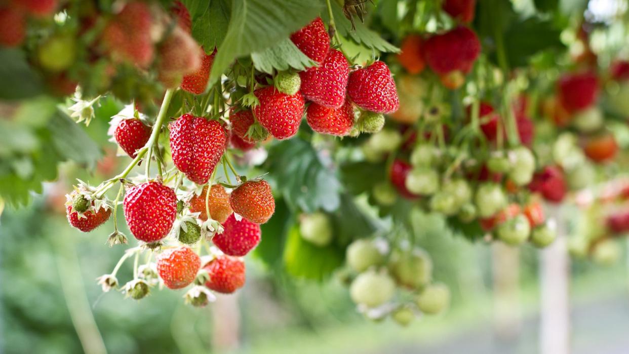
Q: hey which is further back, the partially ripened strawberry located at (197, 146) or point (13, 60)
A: the partially ripened strawberry located at (197, 146)
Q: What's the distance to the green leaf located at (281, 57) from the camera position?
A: approx. 49.0 cm
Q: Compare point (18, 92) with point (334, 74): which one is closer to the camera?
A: point (18, 92)
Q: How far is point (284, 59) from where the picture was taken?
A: approx. 48.9 cm
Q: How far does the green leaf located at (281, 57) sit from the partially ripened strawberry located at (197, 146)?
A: approx. 6.6 cm
